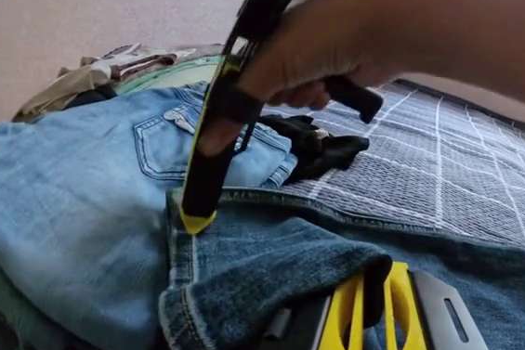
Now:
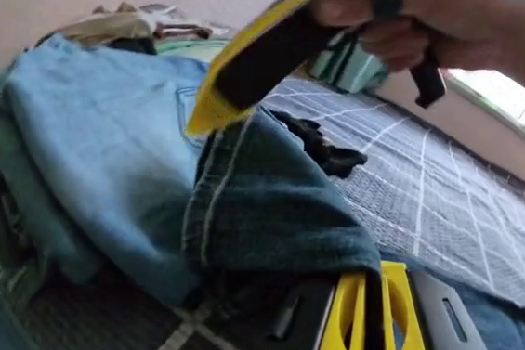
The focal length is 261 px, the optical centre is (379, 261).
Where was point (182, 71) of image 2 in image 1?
[140, 106]
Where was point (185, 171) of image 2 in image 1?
[145, 212]
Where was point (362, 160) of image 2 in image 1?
[364, 145]
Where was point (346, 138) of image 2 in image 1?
[347, 125]
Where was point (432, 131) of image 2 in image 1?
[445, 98]
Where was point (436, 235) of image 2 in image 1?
[461, 213]
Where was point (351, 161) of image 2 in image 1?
[351, 148]
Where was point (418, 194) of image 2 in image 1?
[435, 169]
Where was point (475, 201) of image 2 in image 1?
[503, 165]
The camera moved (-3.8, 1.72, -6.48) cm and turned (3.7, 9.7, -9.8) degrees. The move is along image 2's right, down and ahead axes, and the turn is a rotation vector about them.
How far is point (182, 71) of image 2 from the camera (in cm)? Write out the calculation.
Match in image 1: (140, 106)
Lens distortion: too large to triangulate
Depth by eye ≈ 26.1 cm
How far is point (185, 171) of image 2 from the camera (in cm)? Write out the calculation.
Match in image 1: (145, 212)
Lens distortion: too large to triangulate
Depth by eye ≈ 21.1 cm
